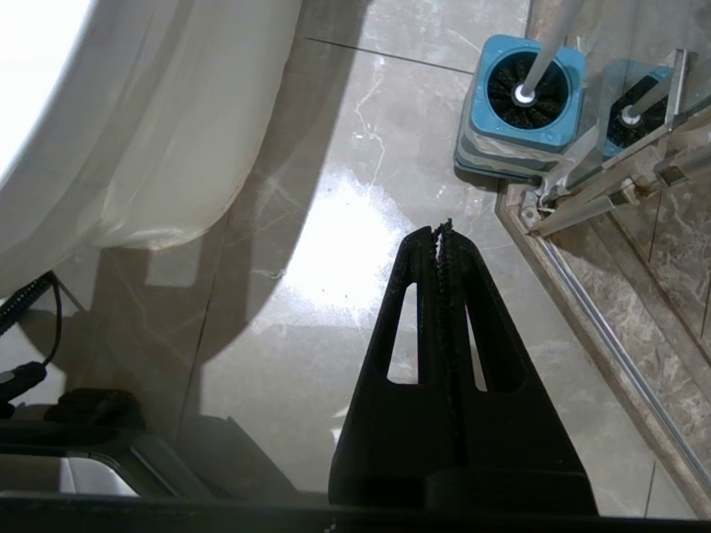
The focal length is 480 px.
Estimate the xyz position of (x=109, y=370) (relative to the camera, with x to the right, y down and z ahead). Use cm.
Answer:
(-29.9, 12.7, 60.0)

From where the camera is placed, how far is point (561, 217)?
45.2 cm

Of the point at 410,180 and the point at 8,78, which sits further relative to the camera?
the point at 410,180

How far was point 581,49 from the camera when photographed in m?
0.47

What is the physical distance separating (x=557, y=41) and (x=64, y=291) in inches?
24.01

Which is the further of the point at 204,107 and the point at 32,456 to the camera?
the point at 204,107

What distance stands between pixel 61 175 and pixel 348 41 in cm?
44.7

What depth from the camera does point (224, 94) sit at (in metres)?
0.46

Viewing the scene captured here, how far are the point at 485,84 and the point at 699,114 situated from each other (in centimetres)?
21.7

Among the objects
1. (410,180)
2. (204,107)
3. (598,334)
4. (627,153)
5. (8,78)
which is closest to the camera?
(8,78)

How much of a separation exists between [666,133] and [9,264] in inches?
15.17

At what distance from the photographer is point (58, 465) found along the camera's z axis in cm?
35.6

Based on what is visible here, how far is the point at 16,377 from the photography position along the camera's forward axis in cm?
47.5

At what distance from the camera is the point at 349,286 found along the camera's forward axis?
1.943 feet

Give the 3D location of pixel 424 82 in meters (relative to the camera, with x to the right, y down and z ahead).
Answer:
(0.086, -0.233, 0.602)

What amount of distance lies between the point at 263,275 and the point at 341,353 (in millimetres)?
136

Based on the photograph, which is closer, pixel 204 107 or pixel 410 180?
pixel 204 107

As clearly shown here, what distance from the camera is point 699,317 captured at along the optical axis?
543 millimetres

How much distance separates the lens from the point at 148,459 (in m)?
0.38

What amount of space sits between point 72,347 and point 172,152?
332 millimetres

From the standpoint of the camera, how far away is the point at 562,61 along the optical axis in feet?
1.44

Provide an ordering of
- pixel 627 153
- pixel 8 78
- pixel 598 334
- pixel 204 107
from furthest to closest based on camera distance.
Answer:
pixel 598 334, pixel 204 107, pixel 627 153, pixel 8 78

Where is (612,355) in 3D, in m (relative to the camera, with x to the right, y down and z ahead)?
(0.289, 0.101, 0.526)
